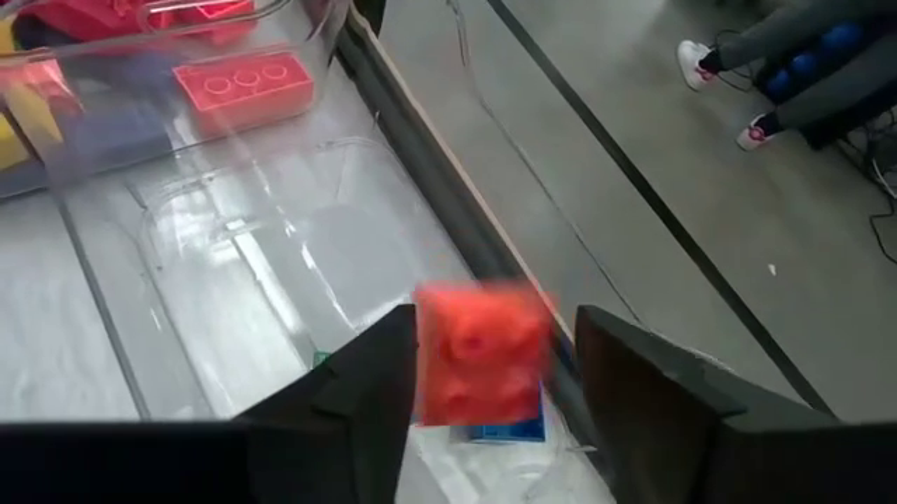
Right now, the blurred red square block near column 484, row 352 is 15 millimeters from the gripper tips.
